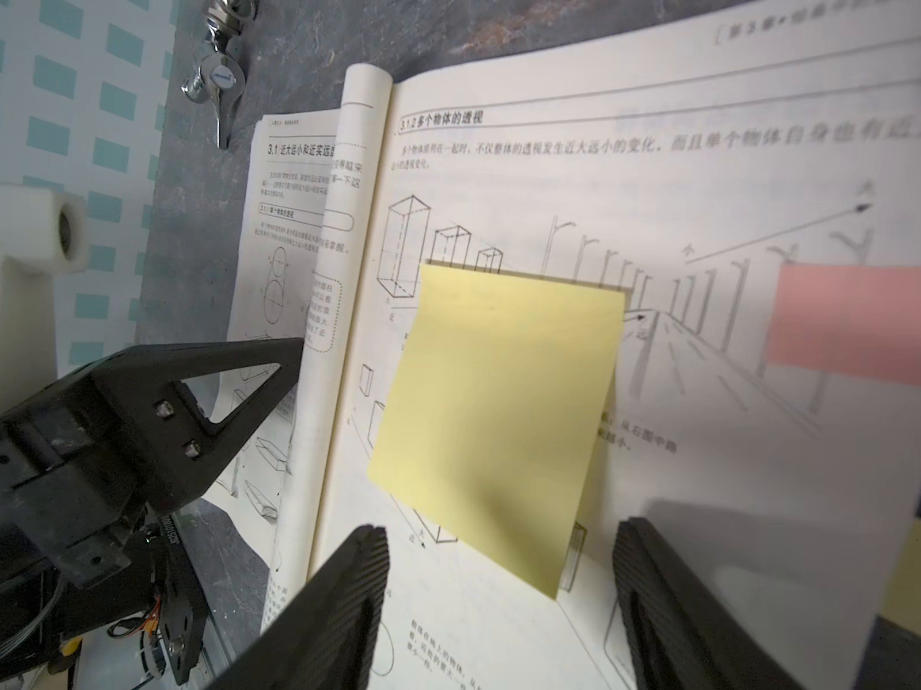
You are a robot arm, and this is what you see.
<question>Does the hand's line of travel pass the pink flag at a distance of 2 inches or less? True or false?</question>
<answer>false</answer>
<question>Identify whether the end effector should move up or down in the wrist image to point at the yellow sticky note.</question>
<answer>up</answer>
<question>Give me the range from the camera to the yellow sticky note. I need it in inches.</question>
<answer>4.9</answer>
